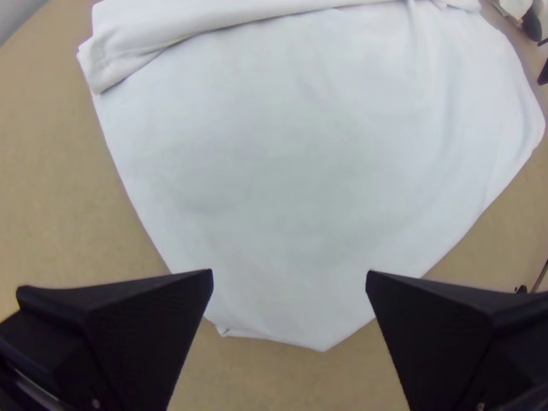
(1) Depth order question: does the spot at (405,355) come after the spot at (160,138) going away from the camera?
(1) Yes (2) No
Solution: 2
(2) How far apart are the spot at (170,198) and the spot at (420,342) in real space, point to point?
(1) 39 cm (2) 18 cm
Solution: 2
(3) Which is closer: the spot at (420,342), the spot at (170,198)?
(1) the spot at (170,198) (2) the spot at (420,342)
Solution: 2
